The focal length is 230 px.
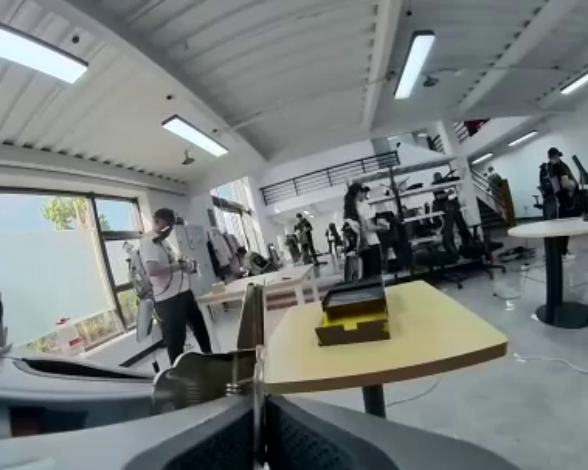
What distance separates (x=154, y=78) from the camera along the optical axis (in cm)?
305.3

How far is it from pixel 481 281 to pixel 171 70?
6827 mm

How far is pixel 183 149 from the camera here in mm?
5560

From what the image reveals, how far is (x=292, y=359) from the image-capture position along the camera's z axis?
0.86m

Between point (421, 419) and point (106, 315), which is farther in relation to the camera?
point (106, 315)

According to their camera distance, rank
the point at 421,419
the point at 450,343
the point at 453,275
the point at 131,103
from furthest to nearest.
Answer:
the point at 453,275 > the point at 131,103 > the point at 421,419 > the point at 450,343

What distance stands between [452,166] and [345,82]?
384.1 cm

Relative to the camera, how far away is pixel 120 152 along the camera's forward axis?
4.46 meters

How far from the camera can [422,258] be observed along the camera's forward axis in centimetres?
500.6

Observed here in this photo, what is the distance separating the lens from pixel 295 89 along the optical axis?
4608 mm

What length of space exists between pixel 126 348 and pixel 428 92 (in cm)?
950.1

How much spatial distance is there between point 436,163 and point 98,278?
29.973 feet

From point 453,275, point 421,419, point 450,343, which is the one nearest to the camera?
point 450,343

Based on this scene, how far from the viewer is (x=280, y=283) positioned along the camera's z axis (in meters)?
2.94

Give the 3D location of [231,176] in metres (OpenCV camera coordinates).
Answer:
(-1.947, -1.926, 7.436)

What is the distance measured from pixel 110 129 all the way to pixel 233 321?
5.29m

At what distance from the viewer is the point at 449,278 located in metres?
5.02

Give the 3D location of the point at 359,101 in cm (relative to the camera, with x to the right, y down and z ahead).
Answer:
(161.6, -329.9, 558.4)

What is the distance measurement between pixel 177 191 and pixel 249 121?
3.96m

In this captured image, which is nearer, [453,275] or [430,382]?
[430,382]

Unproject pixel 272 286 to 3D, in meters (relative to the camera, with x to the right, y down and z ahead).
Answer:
(-0.271, 0.643, 2.913)

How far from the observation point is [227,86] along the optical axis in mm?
3906

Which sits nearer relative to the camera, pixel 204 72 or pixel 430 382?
pixel 430 382
